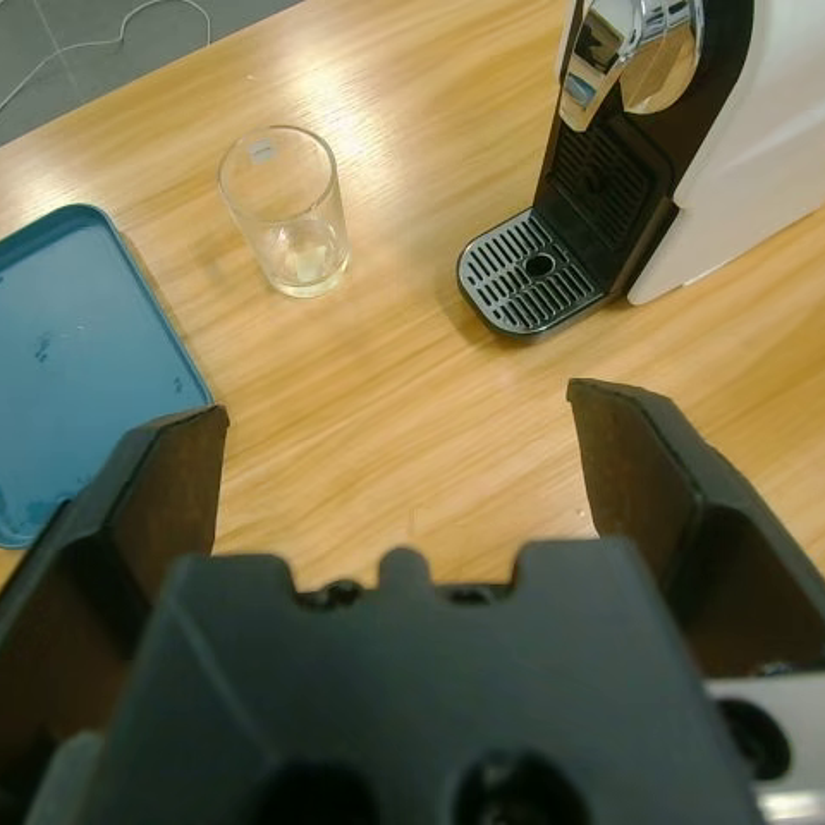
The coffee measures 6.5 cm across.
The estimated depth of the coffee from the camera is 34.9 cm.
